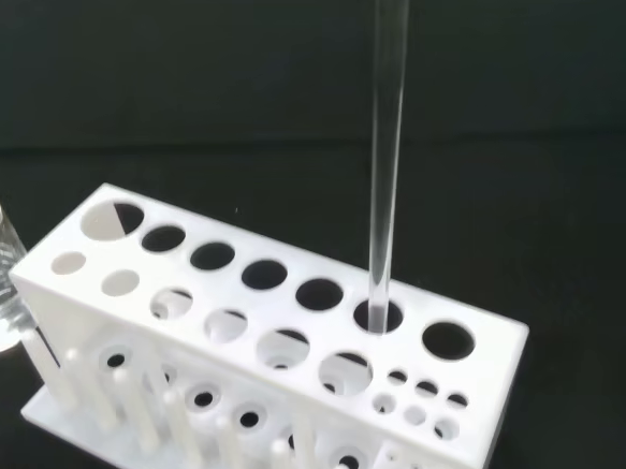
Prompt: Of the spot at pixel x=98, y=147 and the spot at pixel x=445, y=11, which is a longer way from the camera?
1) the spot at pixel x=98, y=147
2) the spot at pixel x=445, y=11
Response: 2

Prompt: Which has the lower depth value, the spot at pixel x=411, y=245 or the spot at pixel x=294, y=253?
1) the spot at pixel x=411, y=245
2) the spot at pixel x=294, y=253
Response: 2

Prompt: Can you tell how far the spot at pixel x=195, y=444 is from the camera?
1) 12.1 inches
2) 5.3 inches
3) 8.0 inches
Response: 1

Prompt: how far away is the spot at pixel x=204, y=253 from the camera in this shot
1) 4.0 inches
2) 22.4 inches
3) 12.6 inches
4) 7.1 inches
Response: 3

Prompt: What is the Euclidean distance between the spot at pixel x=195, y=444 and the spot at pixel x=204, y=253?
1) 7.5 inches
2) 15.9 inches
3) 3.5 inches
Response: 3

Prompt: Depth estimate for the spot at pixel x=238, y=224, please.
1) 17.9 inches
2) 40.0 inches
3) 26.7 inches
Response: 1

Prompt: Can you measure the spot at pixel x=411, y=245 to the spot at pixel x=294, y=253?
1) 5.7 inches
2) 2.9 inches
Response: 1

